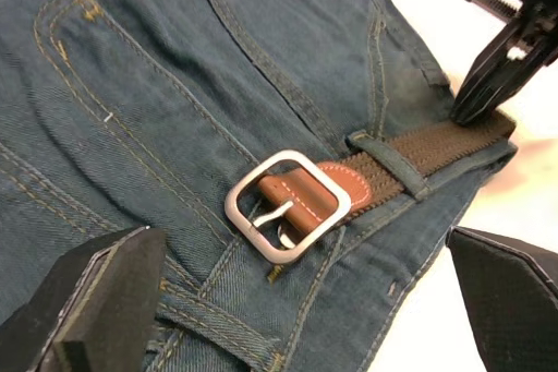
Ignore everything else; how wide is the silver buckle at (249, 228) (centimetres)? 4.2 cm
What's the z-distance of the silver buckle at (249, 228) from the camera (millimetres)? 170 mm
